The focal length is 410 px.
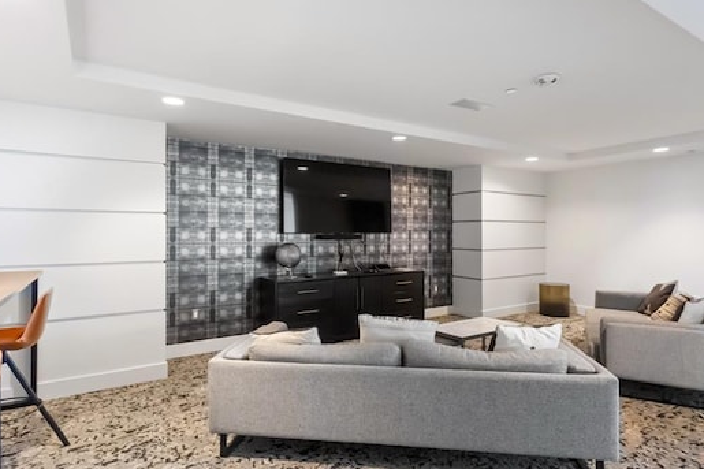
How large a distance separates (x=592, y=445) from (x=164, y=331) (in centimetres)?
343

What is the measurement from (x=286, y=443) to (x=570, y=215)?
590cm

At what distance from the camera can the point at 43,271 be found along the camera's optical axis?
3.14 metres

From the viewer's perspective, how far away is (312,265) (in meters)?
5.31

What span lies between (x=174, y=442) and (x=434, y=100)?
10.6ft

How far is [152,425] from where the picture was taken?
2.84 metres

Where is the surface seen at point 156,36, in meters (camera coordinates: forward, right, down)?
(2.34, -1.12, -1.14)

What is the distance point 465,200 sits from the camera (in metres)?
6.41

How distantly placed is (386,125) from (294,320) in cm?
235

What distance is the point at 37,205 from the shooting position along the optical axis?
322 cm

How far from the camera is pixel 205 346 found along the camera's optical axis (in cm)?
454

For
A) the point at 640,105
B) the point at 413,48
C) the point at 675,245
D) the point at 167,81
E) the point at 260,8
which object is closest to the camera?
the point at 260,8

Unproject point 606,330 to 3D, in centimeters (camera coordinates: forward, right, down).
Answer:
(336, 212, 80)

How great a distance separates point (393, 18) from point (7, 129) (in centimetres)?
303

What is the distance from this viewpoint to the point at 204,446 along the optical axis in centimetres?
257

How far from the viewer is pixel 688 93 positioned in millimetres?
3276

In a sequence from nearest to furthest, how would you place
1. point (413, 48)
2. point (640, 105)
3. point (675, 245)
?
point (413, 48) → point (640, 105) → point (675, 245)

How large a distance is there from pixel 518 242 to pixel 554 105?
11.1 feet

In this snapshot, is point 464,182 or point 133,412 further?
point 464,182

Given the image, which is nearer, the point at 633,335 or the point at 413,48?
the point at 413,48

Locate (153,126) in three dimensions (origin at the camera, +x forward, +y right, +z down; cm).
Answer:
(367, -178, -97)

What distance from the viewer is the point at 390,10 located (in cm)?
207

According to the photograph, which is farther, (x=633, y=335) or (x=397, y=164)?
(x=397, y=164)
